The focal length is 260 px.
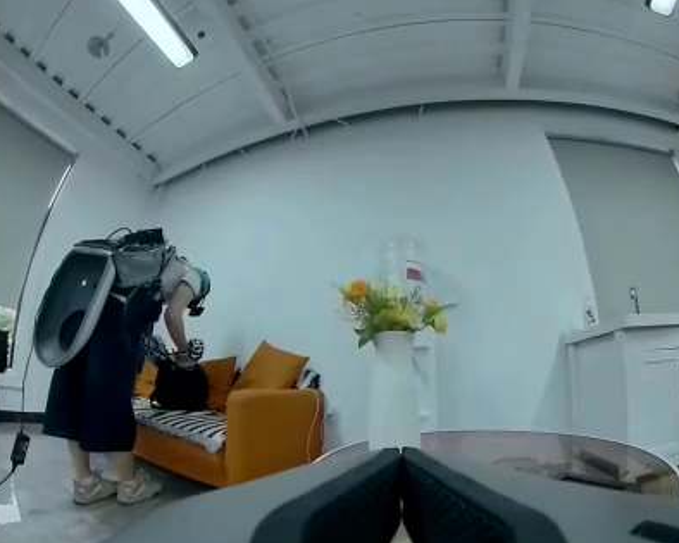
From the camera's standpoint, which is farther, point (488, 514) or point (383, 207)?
point (383, 207)

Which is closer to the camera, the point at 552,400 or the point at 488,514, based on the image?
the point at 488,514

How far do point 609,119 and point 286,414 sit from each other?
127.05 inches

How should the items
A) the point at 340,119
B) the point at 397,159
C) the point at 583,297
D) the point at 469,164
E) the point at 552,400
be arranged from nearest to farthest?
the point at 552,400 → the point at 583,297 → the point at 469,164 → the point at 397,159 → the point at 340,119

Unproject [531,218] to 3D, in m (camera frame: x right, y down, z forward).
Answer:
(1.167, -0.383, 1.362)

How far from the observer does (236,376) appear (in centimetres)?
162.3

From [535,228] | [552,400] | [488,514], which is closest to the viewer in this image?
[488,514]

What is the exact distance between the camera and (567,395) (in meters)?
0.92

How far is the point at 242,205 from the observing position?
232.9 centimetres

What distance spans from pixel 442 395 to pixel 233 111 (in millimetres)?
2947

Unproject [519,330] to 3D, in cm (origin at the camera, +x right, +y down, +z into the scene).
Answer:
(95.6, 29.2, 115.6)

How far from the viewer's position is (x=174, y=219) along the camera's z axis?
106.90 inches

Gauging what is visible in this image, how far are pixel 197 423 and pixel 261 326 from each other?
807 millimetres

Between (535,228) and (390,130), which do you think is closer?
(535,228)

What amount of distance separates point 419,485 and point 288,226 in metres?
2.03

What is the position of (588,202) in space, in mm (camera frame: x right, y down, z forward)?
(1730, -593, 1362)

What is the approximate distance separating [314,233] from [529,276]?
143.3cm

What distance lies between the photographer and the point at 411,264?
1254 millimetres

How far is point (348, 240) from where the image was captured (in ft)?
5.80

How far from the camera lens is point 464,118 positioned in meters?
1.86

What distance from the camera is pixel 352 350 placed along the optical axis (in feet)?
4.82

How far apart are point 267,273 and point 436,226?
120.5cm

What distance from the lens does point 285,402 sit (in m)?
1.08
